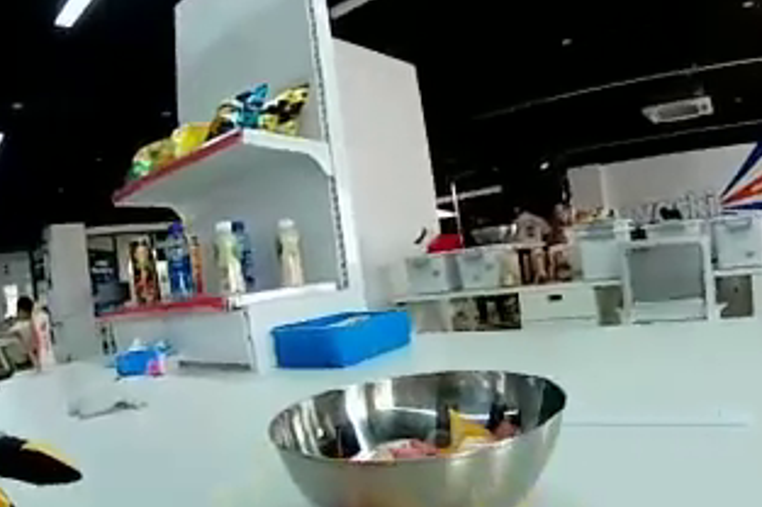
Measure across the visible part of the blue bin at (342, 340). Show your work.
Physical size ≈ 31.8 cm
Opposite edges: (275, 353), (411, 326)
Size in pixels = √((411 - 275)² + (353 - 326)²) = 139 px
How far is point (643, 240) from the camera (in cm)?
206.3
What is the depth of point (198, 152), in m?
1.196
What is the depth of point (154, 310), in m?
1.261
